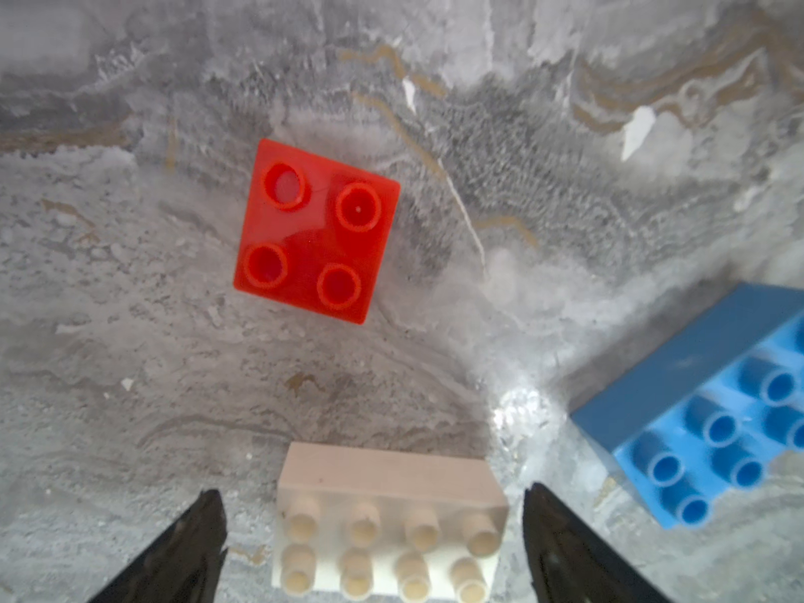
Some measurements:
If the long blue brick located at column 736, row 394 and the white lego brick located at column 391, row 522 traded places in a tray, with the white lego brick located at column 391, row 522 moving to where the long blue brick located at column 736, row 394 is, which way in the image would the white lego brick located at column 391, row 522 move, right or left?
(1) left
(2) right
(2)
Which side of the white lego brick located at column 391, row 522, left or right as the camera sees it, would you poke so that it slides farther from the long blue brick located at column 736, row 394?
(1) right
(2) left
(1)
